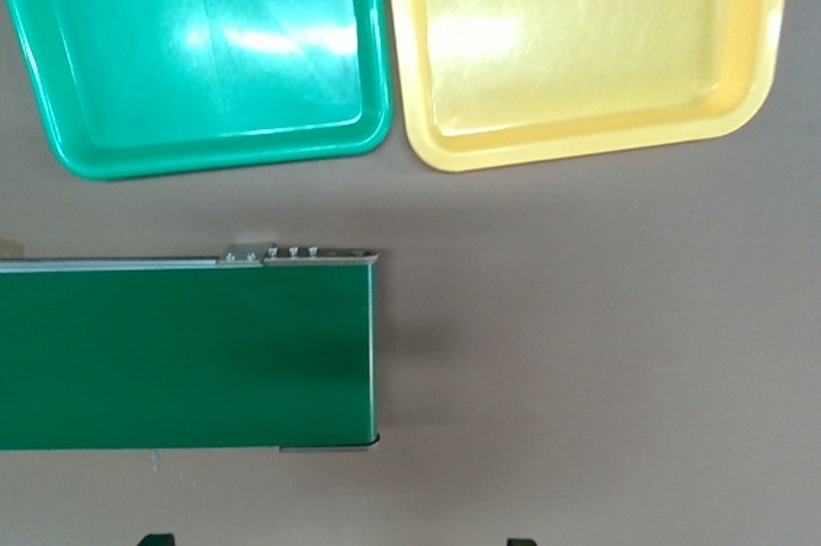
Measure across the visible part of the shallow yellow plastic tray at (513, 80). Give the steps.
Physical size ≈ 26.3 cm
Edges: (403, 84), (770, 84)
Size in pixels = 770 − 403 = 367 px
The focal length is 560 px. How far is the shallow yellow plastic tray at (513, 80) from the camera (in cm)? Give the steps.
Depth = focal length × physical size ÷ size in pixels = 560 × 26.3 ÷ 367 = 40.1 cm
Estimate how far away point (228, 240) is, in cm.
46.1
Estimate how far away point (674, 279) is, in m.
0.48
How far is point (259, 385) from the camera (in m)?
0.43
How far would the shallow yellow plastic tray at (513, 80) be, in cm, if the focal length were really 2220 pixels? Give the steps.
Depth = focal length × physical size ÷ size in pixels = 2220 × 26.3 ÷ 367 = 159.1 cm
